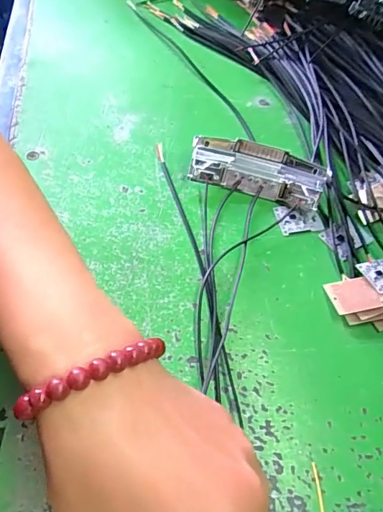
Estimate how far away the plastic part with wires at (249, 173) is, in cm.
32.9
